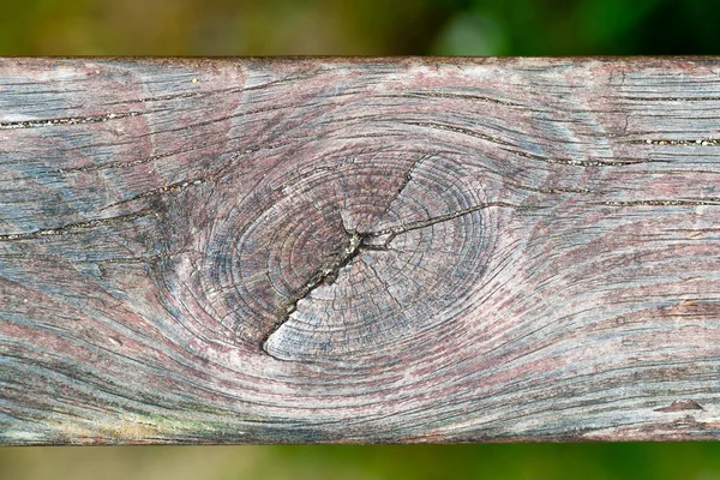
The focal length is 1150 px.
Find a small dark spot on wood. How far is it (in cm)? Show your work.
Position in the image: (682, 406)
Edges: (655, 408), (700, 405)
Apparent size = √((700 - 655)² + (408 - 405)²) = 45 px
True size ≈ 1.2 cm
Distance = focal length × true size / apparent size = 1150 × 1.2 / 45 = 30.7 cm
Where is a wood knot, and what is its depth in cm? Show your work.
Position in the image: (342, 255)
Edges: (184, 293), (491, 221)
Apparent size = √((491 - 184)² + (293 - 221)²) = 315 px
True size ≈ 7.9 cm
Distance = focal length × true size / apparent size = 1150 × 7.9 / 315 = 28.8 cm
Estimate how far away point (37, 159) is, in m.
0.287
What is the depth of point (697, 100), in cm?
29.3
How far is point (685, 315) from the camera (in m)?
0.296
